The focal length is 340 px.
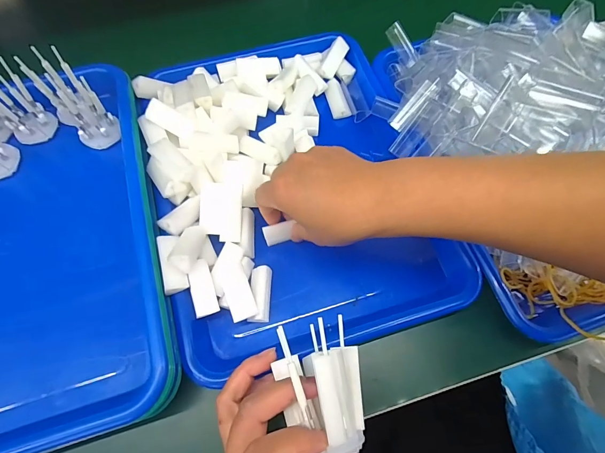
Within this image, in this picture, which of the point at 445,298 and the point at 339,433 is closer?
the point at 339,433

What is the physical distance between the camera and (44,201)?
0.368 metres

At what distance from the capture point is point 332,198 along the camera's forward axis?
227 mm

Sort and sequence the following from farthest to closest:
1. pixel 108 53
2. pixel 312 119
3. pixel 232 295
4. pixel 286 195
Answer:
pixel 108 53 → pixel 312 119 → pixel 232 295 → pixel 286 195

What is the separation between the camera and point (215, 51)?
1.016 metres

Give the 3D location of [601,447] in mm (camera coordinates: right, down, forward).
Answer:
(214, 158, 244)

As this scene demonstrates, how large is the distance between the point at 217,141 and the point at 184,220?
8.3 cm

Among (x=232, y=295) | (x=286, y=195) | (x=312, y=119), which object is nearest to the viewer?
(x=286, y=195)

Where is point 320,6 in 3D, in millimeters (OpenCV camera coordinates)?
(51, -623, 967)

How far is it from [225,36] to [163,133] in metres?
0.835

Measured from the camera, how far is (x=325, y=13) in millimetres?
971

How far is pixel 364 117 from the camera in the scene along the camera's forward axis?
0.372 meters

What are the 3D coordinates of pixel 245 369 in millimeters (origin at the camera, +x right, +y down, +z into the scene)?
(-38, 95, 227)

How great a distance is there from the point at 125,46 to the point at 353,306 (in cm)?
96.0

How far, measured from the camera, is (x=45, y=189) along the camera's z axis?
0.365 m

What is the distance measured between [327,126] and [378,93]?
0.065m

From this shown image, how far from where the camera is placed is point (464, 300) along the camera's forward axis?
0.283 meters

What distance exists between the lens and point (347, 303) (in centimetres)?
29.8

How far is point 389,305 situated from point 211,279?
0.154m

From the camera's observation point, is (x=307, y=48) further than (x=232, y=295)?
Yes

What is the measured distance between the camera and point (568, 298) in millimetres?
289

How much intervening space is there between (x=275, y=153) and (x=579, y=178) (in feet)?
0.786

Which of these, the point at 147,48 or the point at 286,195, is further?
the point at 147,48
